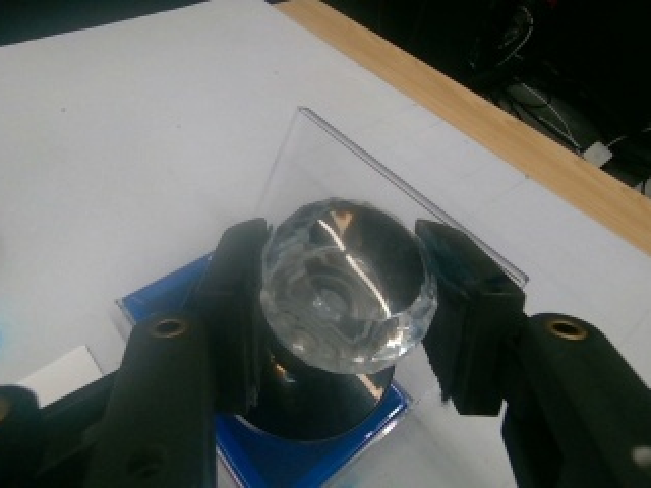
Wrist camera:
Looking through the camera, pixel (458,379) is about 8.3cm away.
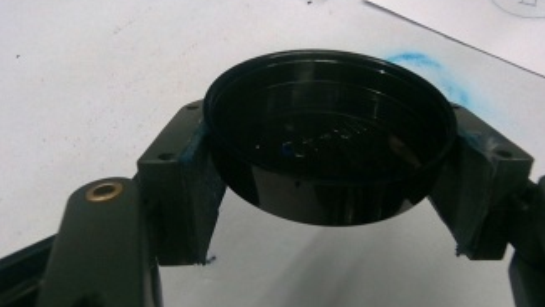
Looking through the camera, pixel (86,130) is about 18.2cm away.
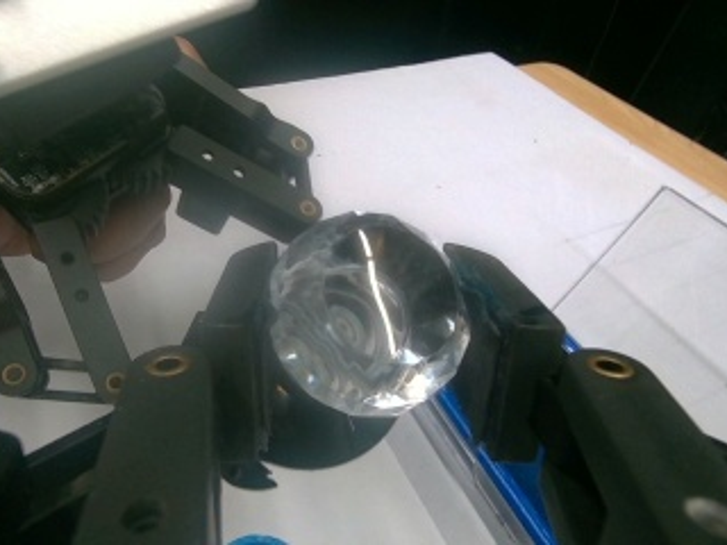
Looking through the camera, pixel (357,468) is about 21.5cm away.
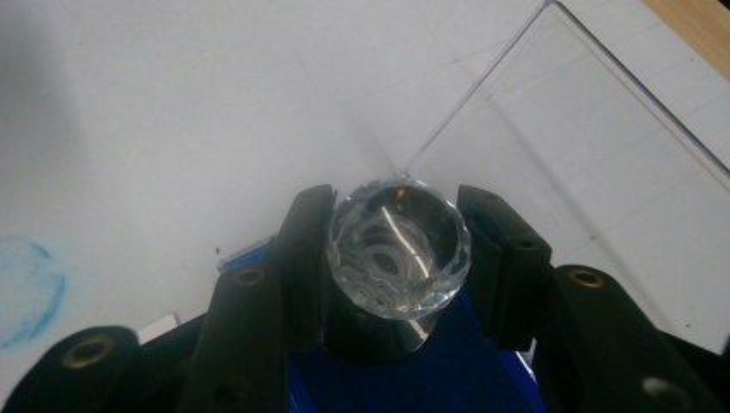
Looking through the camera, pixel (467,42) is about 22.2cm away.
